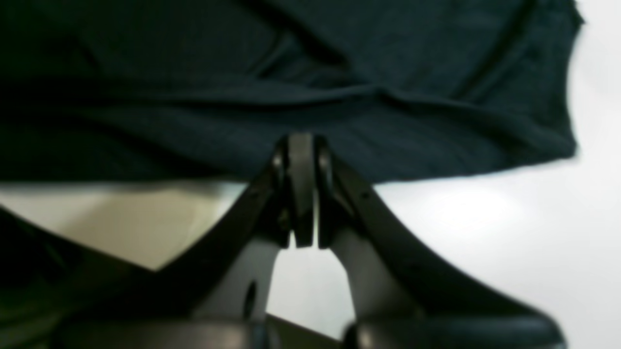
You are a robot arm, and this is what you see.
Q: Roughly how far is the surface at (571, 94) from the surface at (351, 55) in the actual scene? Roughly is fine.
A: approximately 18 cm
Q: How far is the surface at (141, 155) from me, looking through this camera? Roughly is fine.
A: approximately 16 cm
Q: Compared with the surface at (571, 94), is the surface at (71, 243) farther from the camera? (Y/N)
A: N
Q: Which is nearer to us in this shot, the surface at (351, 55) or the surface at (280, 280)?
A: the surface at (280, 280)
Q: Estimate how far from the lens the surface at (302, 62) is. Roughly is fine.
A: approximately 19 cm
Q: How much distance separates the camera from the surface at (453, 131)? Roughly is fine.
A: approximately 19 cm
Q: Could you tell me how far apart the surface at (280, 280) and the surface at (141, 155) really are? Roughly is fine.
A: approximately 11 cm
